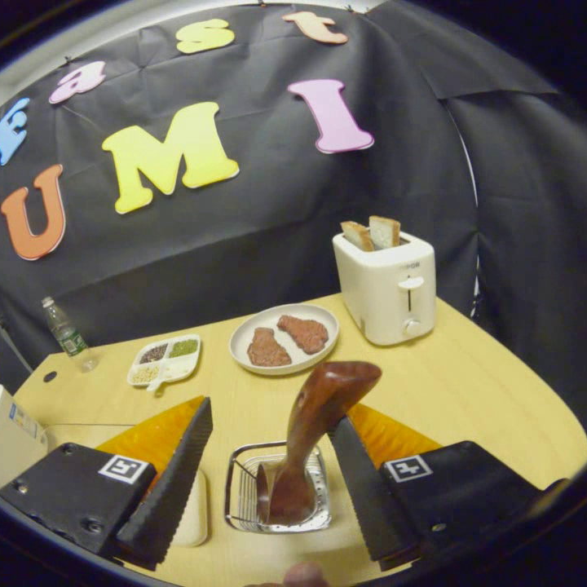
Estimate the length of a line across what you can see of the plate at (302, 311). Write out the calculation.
Physical span: about 20.2 cm
Edge pixels: (229, 349), (338, 330)
Span in pixels = sqrt((338 - 229)^2 + (349 - 330)^2) = 111 px
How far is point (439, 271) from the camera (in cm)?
70.7
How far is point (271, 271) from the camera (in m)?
0.681
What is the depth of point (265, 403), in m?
0.343
